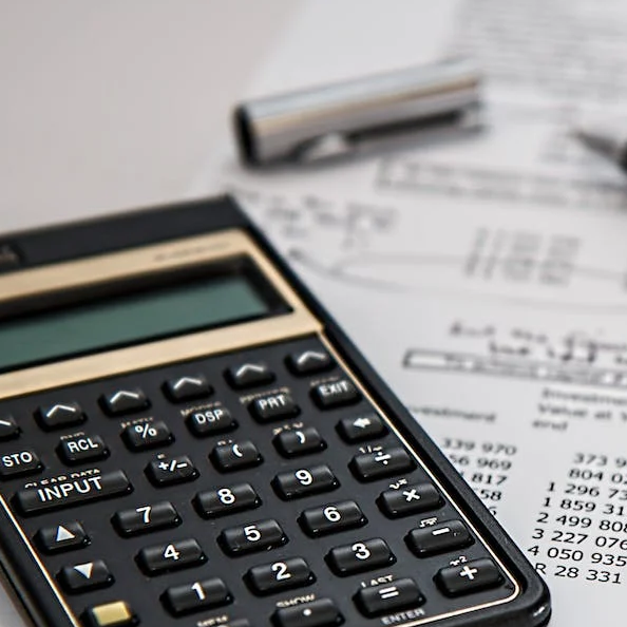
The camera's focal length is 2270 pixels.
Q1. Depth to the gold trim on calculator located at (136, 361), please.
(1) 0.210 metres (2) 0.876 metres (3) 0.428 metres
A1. 3

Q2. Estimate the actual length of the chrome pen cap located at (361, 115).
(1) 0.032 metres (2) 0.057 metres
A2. 2

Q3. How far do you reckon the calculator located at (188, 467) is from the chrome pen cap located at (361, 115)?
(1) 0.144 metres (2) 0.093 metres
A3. 1

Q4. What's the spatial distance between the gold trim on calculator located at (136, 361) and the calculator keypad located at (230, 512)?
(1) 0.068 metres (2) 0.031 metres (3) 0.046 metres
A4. 3

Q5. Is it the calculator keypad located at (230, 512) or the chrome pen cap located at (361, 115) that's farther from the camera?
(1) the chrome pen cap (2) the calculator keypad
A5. 1

